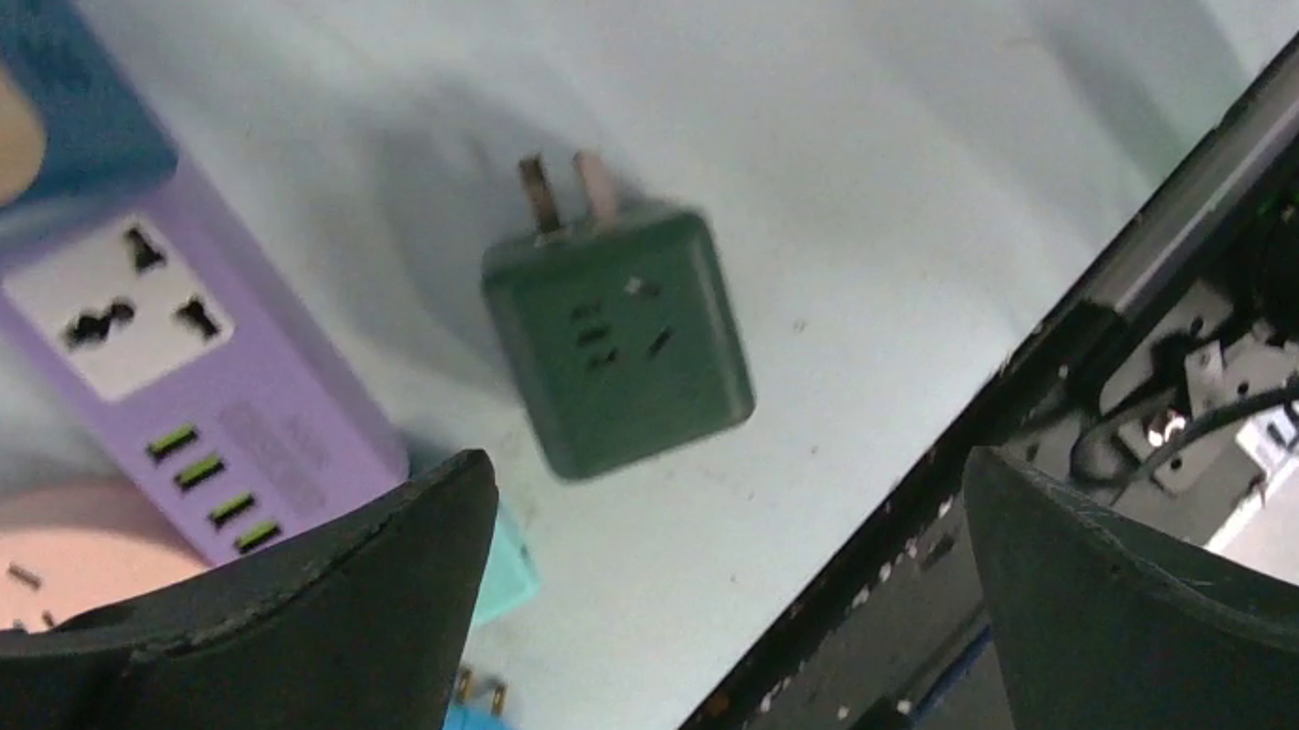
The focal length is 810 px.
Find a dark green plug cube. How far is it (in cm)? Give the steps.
Location: (605, 290)
Endpoints: (514, 371), (726, 300)
Span in pixels = √((726 - 514)² + (371 - 300)²) = 224 px
Actual span ≈ 5.4 cm
Distance from the camera = focal length · actual span / span in pixels = 810 · 5.4 / 224 = 19.5 cm
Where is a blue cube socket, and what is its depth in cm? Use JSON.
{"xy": [46, 74], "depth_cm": 14.2}
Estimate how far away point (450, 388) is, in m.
0.241
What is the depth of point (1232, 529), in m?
0.348
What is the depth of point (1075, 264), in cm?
29.5
